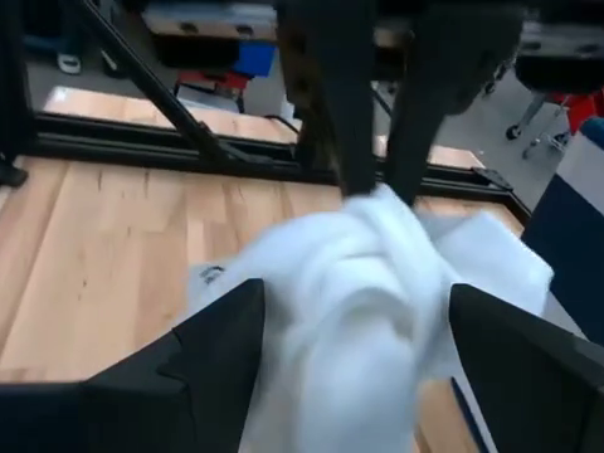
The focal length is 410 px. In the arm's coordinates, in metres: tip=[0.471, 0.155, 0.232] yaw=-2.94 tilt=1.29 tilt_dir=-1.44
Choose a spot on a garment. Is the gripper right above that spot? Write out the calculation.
Garment: pixel (356, 277)
Spot straight below the gripper: (360, 298)
Offset right in the picture ≈ -0.005 m
Offset up in the picture ≈ -0.005 m (measured in the arm's xy plane; from this camera angle, the point appears above the landing spot)
Picture right, in the arm's axes = (cos(yaw), sin(yaw)) = (cos(-2.94), sin(-2.94)) = (-0.980, -0.200)
Picture up, in the arm's axes = (-sin(yaw), cos(yaw)) = (0.200, -0.980)
Move = offset right × picture right + offset up × picture up = -0.005 × (-0.980, -0.200) + (-0.005) × (0.200, -0.980) = (0.004, 0.006) m
Target = tip + move = (0.471, 0.155) + (0.004, 0.006) = (0.475, 0.161) m
Length of the move = √(0.004² + 0.006²) = 0.007 m
Lined up (within 0.02 m)? 0.007 < 0.02, so yes
